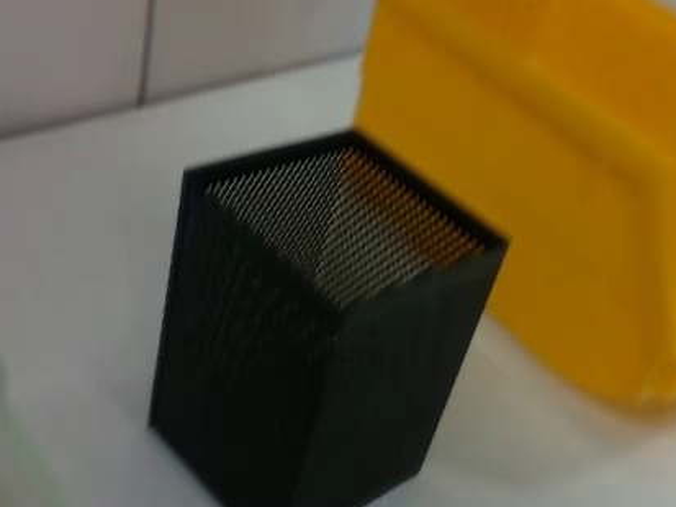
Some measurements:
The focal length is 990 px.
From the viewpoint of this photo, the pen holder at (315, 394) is 27.4cm away.
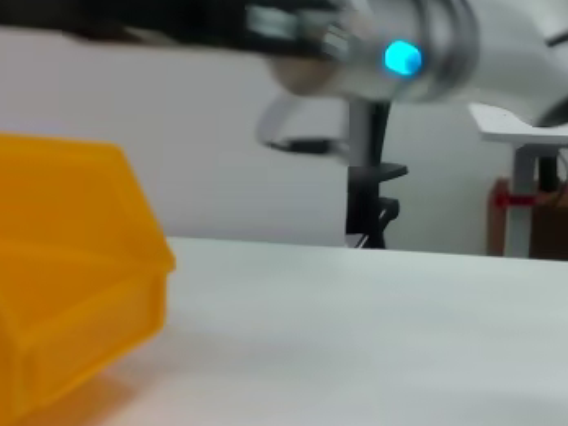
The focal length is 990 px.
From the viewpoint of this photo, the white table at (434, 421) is 48.4cm away.
